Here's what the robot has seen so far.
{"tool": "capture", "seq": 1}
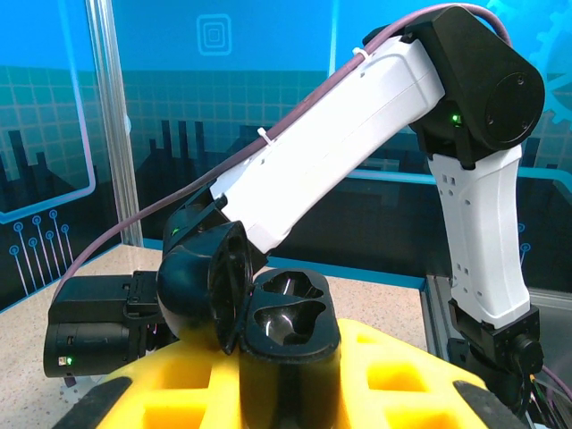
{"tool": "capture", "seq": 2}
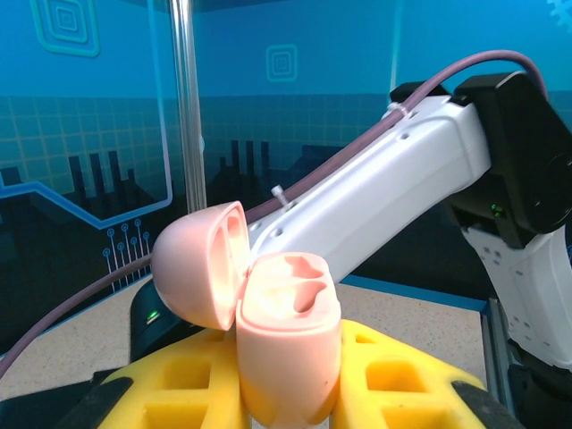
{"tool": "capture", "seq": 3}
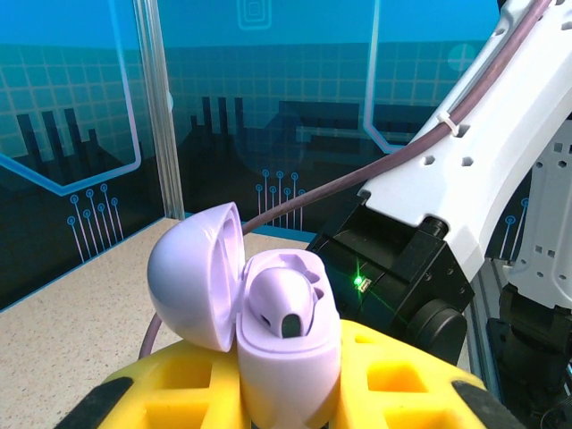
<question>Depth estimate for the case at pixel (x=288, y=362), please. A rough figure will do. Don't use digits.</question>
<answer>Fifty-seven millimetres.</answer>
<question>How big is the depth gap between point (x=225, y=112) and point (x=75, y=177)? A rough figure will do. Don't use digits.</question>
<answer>One hundred nineteen millimetres.</answer>
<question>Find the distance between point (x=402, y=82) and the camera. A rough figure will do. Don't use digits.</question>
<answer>Six hundred forty-eight millimetres.</answer>
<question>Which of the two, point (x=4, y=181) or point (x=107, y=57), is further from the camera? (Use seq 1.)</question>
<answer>Point (x=107, y=57).</answer>
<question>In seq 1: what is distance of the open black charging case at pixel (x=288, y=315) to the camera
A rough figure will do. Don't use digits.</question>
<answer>Seventy-five millimetres.</answer>
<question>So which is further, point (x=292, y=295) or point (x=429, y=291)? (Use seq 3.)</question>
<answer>Point (x=429, y=291).</answer>
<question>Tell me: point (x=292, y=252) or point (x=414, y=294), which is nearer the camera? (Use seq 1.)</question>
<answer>Point (x=414, y=294).</answer>
